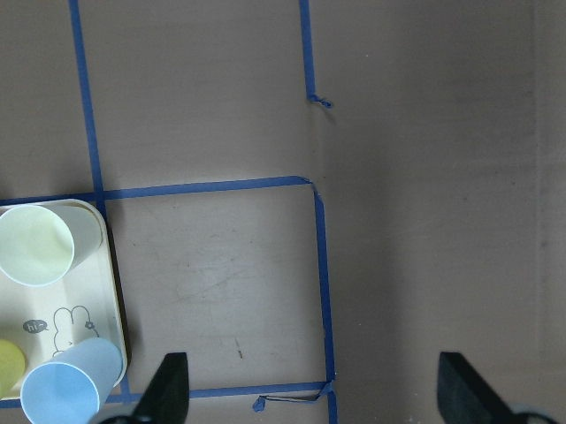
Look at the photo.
1. If only the light-blue cup @ (65,390) can be moved, which way, right or left, should it go in the camera image to line up with the gripper?
right
2. If the light-blue cup @ (65,390) were pushed directly away from the centre of the photo, which way would it move in the image, right or left?
left
3. Which border of the frame, left or right, lies furthest from the tray @ (57,315)?
right
